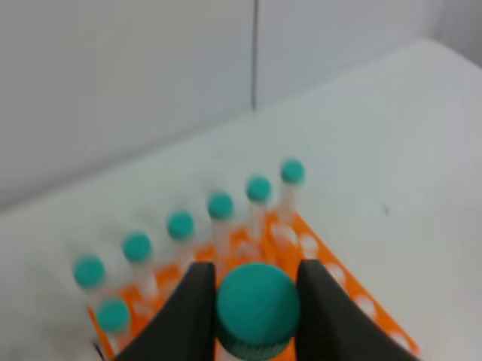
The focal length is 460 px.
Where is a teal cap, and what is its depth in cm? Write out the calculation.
Pixel: (258, 300)
Endpoints: (216, 311), (300, 311)
Size in pixels = 300 - 216 = 84 px
Actual size: about 2.0 cm
Distance from the camera = focal length * actual size / size in pixels = 460 * 2.0 / 84 = 11.0 cm
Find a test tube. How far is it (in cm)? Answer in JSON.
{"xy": [113, 315], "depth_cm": 30.4}
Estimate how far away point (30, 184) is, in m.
0.49
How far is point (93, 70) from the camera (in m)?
0.45
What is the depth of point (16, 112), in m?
0.43
